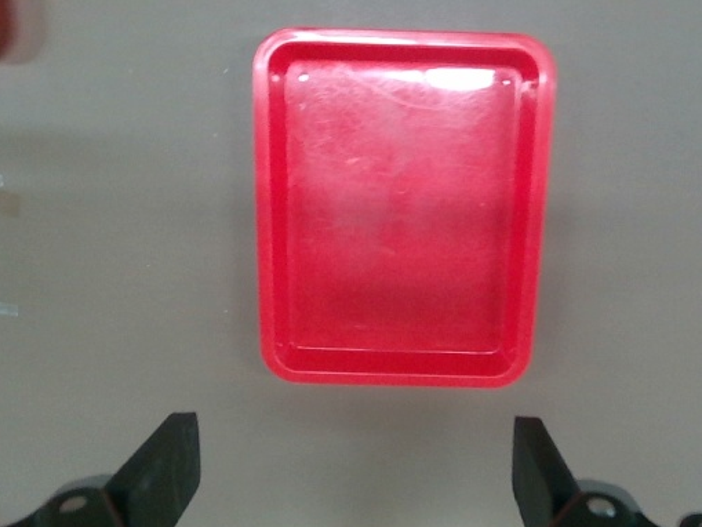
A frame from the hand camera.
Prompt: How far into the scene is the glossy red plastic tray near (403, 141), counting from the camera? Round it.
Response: Approximately 50 cm

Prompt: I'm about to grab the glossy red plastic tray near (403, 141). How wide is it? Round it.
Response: Approximately 26 cm

